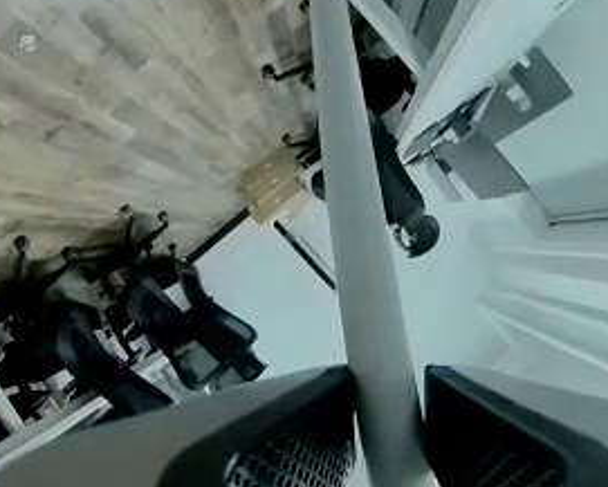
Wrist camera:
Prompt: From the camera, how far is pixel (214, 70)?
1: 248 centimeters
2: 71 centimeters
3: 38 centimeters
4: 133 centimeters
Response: 4

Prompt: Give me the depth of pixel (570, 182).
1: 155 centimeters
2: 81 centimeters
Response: 1

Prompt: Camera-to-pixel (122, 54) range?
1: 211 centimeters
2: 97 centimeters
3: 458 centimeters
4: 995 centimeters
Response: 2

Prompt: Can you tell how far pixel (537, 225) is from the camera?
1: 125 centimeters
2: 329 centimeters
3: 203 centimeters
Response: 3

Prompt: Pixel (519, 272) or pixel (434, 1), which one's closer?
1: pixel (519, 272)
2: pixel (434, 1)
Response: 2

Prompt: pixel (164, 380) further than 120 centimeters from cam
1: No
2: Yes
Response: 2

